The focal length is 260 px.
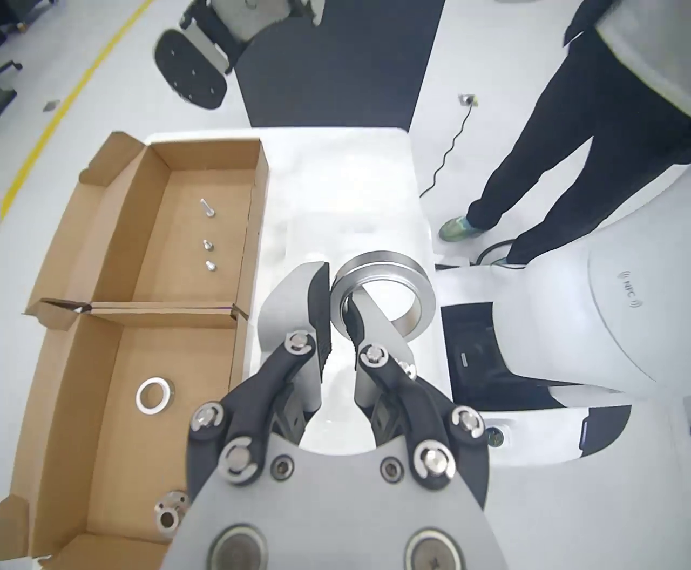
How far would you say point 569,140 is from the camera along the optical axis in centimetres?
68.9

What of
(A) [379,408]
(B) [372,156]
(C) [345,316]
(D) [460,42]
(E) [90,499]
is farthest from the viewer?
(D) [460,42]

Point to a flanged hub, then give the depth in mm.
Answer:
[169,514], 303 mm

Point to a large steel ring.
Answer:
(385,292)

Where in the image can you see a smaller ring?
[156, 394]

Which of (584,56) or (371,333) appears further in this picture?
(584,56)

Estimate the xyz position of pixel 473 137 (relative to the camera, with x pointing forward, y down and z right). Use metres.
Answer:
(1.581, -0.955, 0.861)

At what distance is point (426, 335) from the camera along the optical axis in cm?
40.1

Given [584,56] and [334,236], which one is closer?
[334,236]

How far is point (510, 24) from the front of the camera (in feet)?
7.242

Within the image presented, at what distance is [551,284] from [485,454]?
0.362 m

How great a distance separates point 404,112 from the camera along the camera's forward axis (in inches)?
44.49

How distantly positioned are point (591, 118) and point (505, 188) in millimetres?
351

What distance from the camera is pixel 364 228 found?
1.535ft

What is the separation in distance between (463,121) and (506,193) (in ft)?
3.293

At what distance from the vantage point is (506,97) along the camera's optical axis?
1.758 m

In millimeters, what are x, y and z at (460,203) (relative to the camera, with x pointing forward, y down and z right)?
(1394, -467, 679)

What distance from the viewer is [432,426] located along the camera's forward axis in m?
0.067

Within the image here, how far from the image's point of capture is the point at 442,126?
1609 mm
